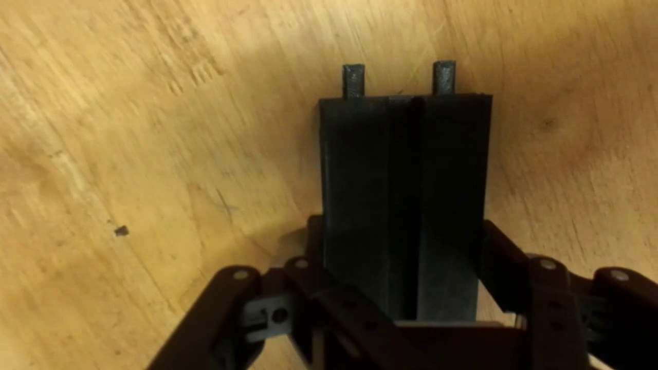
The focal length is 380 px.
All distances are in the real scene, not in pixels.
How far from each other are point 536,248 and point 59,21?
214 mm

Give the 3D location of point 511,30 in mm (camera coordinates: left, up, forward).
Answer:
(-69, 60, 144)

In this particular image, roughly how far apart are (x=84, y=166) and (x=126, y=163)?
0.017 m

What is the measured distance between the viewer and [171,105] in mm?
149

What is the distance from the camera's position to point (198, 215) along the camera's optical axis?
0.528ft

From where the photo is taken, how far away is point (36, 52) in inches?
5.63

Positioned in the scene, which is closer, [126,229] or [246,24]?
[246,24]

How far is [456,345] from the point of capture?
8.9 cm

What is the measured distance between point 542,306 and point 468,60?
9.5 centimetres

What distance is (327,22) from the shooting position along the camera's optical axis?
142mm

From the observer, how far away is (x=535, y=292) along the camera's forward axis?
0.325 ft

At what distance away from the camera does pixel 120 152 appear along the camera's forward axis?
15.3 cm

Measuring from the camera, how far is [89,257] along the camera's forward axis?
0.165m

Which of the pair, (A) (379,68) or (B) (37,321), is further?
(B) (37,321)

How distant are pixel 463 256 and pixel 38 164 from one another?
0.578 ft

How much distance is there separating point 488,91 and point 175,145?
127mm

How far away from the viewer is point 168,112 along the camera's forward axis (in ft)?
0.491

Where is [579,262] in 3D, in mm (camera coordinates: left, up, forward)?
(-112, -34, 170)

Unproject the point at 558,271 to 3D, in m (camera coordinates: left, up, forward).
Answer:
(-0.071, -0.026, 0.118)

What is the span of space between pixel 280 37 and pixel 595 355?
0.491ft

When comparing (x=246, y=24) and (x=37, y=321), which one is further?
(x=37, y=321)
